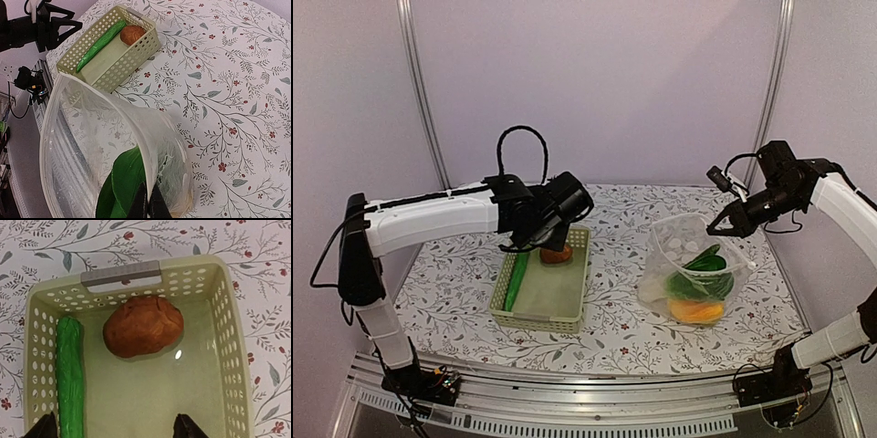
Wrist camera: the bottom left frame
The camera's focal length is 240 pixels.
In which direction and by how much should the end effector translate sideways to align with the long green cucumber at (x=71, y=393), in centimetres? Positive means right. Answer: -5.1
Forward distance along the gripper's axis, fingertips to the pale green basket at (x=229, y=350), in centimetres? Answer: 11.1
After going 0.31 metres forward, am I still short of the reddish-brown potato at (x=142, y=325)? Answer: Nope.
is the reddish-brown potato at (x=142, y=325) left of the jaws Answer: Nope.
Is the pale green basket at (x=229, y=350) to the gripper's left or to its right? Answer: right
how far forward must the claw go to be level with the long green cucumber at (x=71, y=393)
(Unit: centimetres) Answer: 12.6
